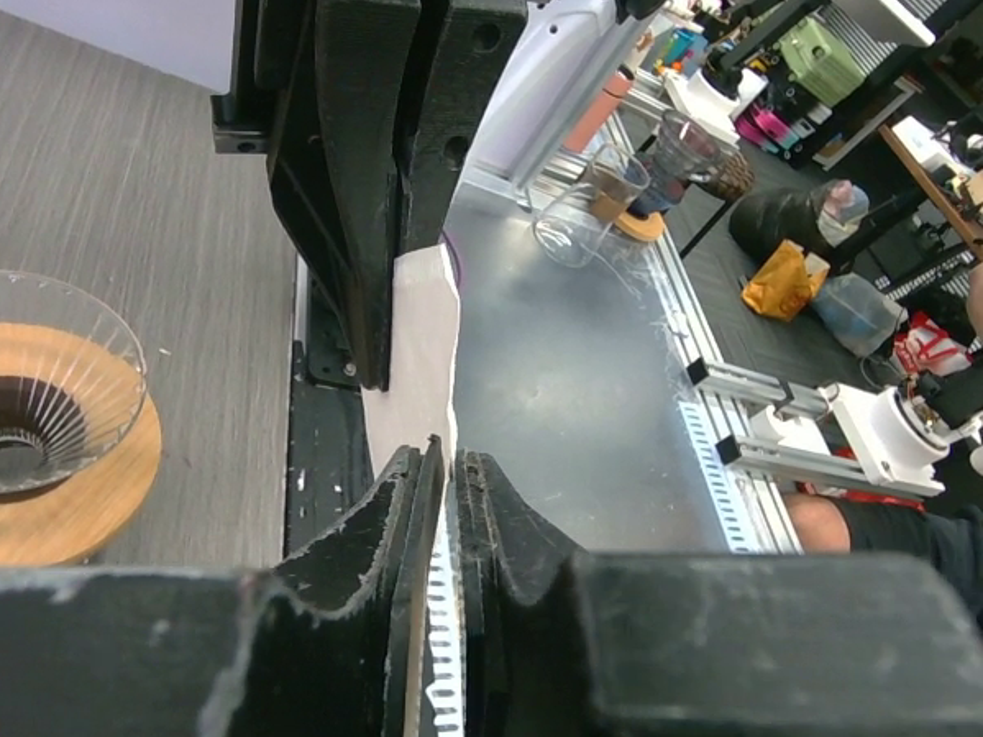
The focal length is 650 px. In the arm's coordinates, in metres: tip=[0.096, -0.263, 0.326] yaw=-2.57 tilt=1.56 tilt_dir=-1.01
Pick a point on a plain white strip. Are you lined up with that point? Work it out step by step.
Plain white strip: pixel (422, 355)
Going straight down, the gripper lands at: (207, 720)
Offset right in the image ≈ 0.000 m
Offset up in the image ≈ 0.042 m
Image right, in the arm's axes = (cos(yaw), sin(yaw)) = (cos(-2.57), sin(-2.57)) = (-0.841, -0.541)
Image up, in the arm's axes = (-sin(yaw), cos(yaw)) = (0.541, -0.841)
Move = offset right × image right + offset up × image up = 0.000 × (-0.841, -0.541) + 0.042 × (0.541, -0.841) = (0.023, -0.035) m
New position = tip + move = (0.096, -0.263) + (0.023, -0.035) = (0.119, -0.298) m
Length of the move = √(0.023² + (-0.035)²) = 0.042 m
Lined up (within 0.02 m)? 0.042 ≥ 0.02, so no
